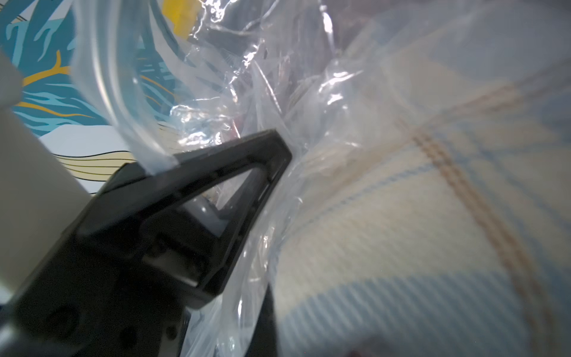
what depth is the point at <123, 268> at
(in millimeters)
Approximately 79 mm.
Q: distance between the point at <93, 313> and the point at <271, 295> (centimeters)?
I'd say 6.1 cm.
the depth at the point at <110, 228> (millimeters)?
The depth is 73 mm.
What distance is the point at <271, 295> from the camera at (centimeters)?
Somewhere near 8.1 cm.
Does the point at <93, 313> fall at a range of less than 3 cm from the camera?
no
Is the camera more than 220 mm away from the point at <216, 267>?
no
